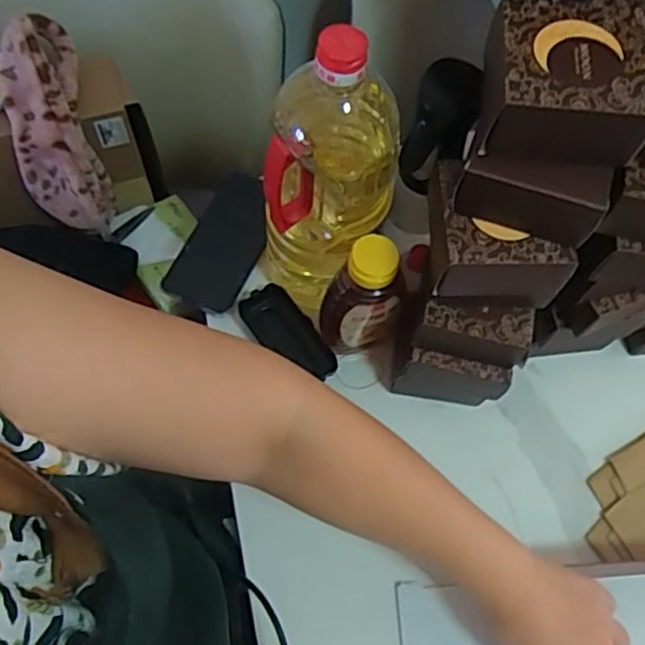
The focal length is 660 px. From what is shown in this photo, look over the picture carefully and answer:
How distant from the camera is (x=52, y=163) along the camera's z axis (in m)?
0.685

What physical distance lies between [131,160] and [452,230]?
456 millimetres

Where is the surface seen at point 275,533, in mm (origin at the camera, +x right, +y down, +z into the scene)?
(-41, 183, 564)

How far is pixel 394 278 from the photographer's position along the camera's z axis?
1.784ft

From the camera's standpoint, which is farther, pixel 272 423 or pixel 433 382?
pixel 433 382

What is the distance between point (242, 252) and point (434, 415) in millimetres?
250

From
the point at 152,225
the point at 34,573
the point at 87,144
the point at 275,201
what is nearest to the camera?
the point at 34,573

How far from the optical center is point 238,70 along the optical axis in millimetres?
811

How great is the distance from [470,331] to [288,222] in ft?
0.593

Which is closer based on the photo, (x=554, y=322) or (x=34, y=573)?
(x=34, y=573)

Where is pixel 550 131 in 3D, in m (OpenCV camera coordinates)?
(0.135, -0.113, 0.395)

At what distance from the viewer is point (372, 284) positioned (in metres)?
0.527

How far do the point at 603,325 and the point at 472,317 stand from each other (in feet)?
0.413

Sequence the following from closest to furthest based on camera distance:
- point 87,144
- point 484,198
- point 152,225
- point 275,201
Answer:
point 484,198
point 275,201
point 87,144
point 152,225

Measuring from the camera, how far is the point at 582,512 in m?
0.598

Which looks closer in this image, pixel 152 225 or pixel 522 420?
pixel 522 420

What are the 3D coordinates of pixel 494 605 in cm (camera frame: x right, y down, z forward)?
(12.0, 19.8, 45.9)

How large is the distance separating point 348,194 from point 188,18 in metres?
0.376

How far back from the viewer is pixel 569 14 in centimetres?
40.7

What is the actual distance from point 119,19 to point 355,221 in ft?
1.412

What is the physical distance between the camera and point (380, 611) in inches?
21.98

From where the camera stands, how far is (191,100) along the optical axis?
2.820 feet

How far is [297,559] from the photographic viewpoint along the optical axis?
22.12 inches
